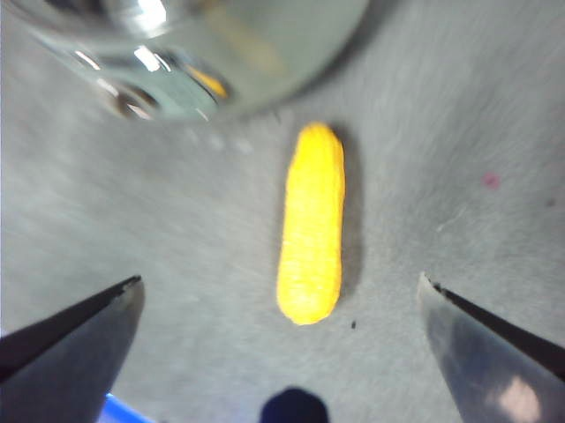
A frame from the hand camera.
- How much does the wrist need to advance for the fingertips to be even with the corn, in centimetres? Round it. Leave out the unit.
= 13
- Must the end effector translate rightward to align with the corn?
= Yes.
